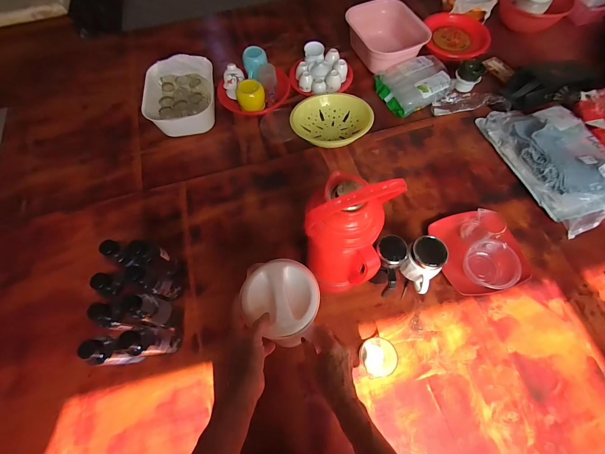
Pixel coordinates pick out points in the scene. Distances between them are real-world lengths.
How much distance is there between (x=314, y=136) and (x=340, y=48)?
501 millimetres

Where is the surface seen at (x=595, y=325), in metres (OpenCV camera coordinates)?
(0.649, 0.218, 0.610)

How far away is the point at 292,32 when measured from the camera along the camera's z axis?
1176 mm

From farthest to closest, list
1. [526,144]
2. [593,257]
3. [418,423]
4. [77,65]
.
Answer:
[77,65]
[526,144]
[593,257]
[418,423]

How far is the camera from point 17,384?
2.036 ft

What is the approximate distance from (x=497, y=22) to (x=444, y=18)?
10.60 inches

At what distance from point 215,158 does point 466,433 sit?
941mm

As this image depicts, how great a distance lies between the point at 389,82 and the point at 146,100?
31.97 inches

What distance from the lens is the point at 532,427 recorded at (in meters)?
0.549

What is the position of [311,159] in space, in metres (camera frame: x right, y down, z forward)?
(0.027, -0.207, 0.845)

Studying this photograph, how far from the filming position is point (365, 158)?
83.7 cm

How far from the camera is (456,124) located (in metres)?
0.880

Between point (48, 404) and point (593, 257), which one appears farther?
point (593, 257)

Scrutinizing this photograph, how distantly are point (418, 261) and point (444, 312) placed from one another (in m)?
0.154

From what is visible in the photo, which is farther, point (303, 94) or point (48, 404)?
point (303, 94)

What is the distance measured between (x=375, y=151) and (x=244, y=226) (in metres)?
0.462

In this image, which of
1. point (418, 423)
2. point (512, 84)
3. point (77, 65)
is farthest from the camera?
point (77, 65)

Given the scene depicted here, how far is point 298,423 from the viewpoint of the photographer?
57.5 centimetres

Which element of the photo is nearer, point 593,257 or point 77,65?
point 593,257

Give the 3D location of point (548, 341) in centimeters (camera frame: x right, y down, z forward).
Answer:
(54.0, 25.0, 60.4)

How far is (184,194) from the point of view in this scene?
0.808 m

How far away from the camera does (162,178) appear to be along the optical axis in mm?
868

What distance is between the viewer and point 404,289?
669 mm
